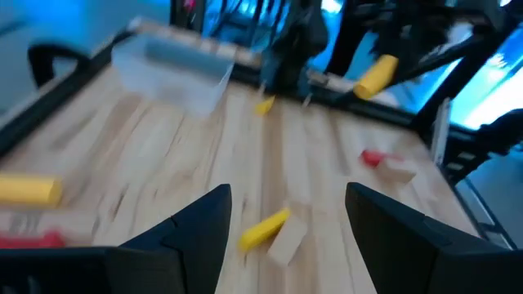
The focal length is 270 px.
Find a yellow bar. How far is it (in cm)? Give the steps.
Pixel: (263, 229)
Opposite edges: (238, 246), (288, 217)
Apparent span = sqrt((288 - 238)^2 + (246 - 217)^2) = 58 px
Actual span: about 7.3 cm
Distance = focal length * actual span / apparent span = 270 * 7.3 / 58 = 34.0 cm
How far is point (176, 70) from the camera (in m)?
0.548
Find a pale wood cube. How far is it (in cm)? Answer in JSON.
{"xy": [287, 242], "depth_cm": 33.0}
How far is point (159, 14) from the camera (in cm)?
286.6
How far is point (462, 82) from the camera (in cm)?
58.0
